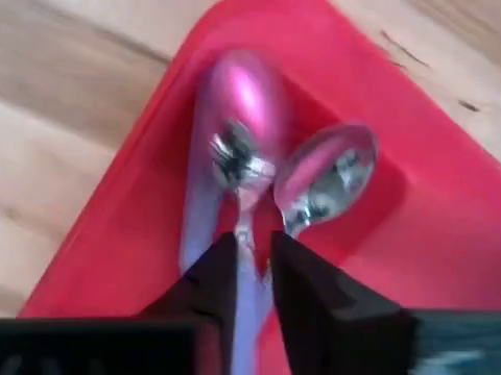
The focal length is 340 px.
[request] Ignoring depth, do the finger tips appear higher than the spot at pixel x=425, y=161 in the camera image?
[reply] No.
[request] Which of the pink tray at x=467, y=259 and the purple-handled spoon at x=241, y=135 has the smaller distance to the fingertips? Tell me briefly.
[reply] The purple-handled spoon is the nearer one.
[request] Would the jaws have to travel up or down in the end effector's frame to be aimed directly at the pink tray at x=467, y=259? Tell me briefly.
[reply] The gripper should go down.
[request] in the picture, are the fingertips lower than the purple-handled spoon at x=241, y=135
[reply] Yes.
